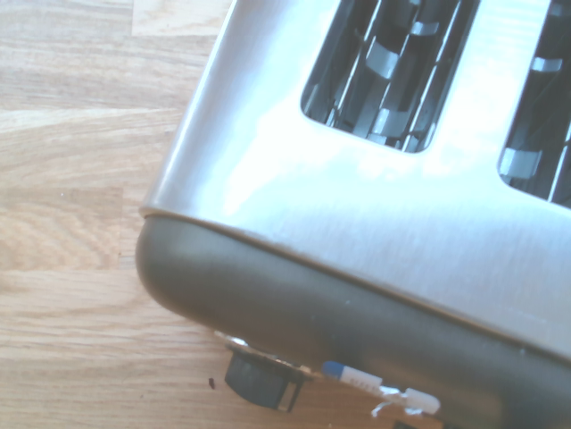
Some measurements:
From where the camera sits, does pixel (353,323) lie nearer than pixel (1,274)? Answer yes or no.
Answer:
Yes.
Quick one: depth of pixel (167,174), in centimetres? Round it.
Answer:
17
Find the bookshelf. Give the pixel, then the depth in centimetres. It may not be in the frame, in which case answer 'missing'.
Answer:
missing
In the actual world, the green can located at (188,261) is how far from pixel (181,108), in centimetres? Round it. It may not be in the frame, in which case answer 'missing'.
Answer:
missing
